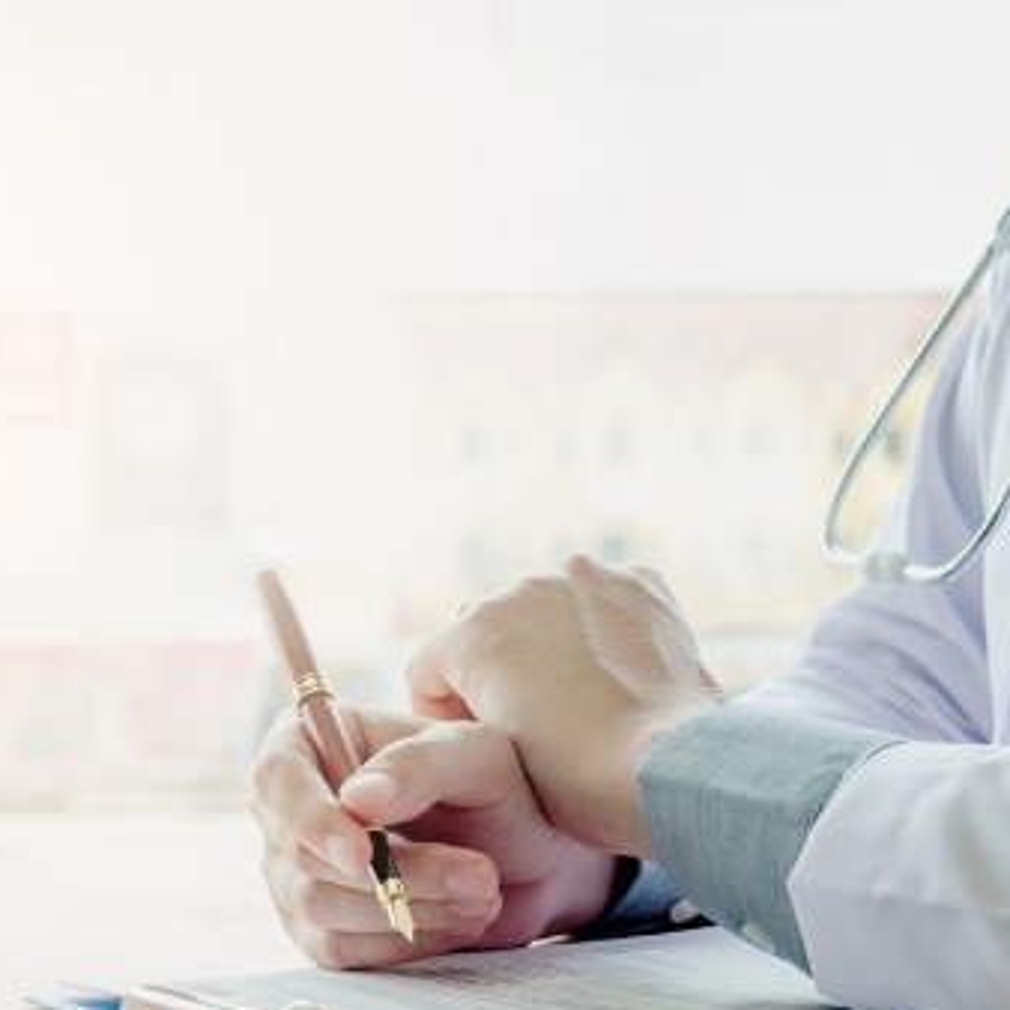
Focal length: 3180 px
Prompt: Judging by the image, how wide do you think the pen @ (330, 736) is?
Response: Approx. 1.4 centimeters.

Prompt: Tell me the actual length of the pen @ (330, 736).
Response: Approx. 14.7 centimeters.

